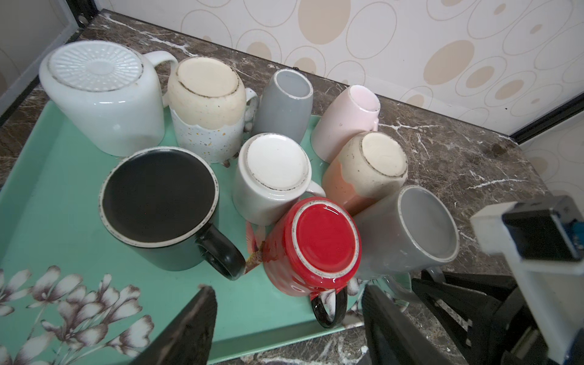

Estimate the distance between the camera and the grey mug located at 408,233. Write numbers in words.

Seven inches.

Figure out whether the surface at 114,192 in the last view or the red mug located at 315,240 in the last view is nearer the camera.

The surface at 114,192 in the last view.

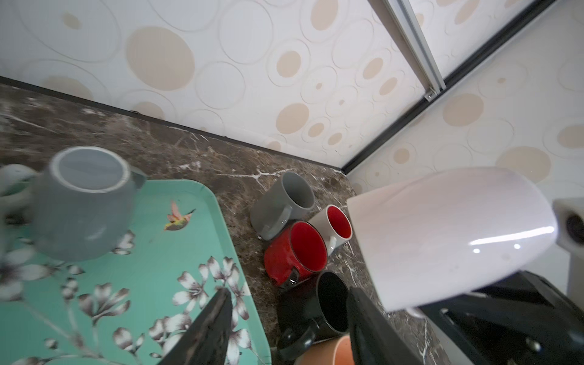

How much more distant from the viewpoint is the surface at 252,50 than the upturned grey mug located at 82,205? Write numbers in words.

Nine inches.

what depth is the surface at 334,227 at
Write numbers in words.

Twenty inches.

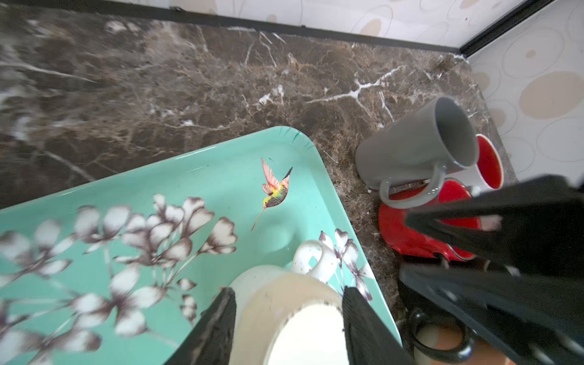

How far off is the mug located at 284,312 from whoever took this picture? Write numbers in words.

Five inches.

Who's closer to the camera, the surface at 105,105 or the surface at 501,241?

The surface at 501,241.

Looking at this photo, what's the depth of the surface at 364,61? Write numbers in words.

Fourteen inches.

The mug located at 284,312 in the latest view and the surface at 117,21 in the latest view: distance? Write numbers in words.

Eleven inches.

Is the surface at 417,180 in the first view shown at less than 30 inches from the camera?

Yes.

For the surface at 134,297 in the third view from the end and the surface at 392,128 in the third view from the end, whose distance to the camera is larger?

The surface at 392,128 in the third view from the end.

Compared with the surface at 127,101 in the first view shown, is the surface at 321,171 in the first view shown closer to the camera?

No.

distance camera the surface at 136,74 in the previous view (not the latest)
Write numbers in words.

Fourteen inches.

